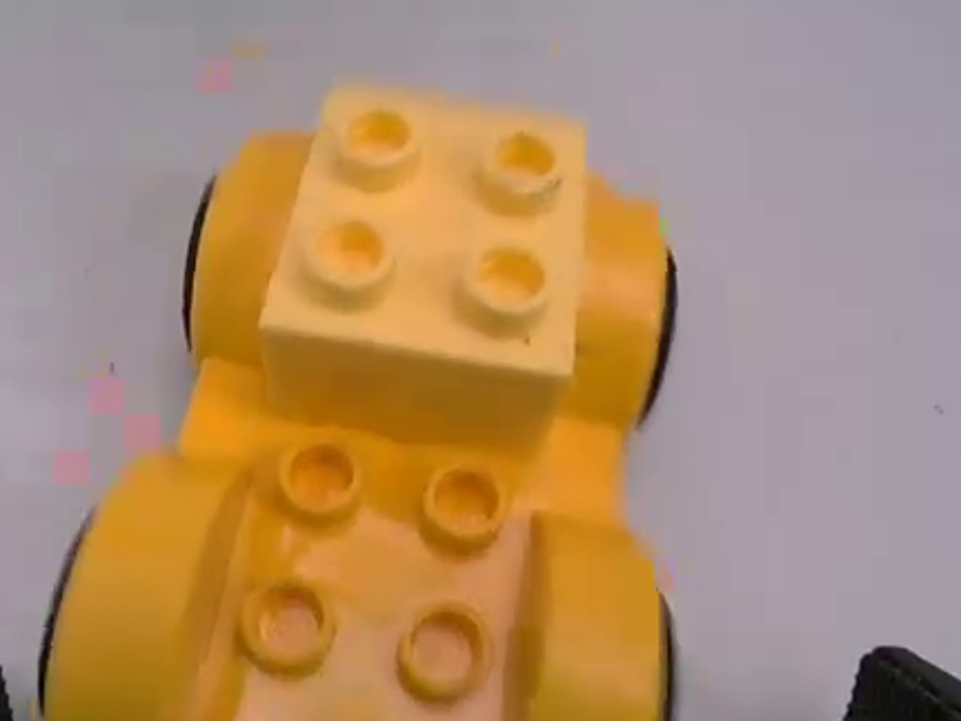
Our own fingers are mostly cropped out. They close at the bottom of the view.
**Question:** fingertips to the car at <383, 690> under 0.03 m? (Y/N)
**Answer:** Y

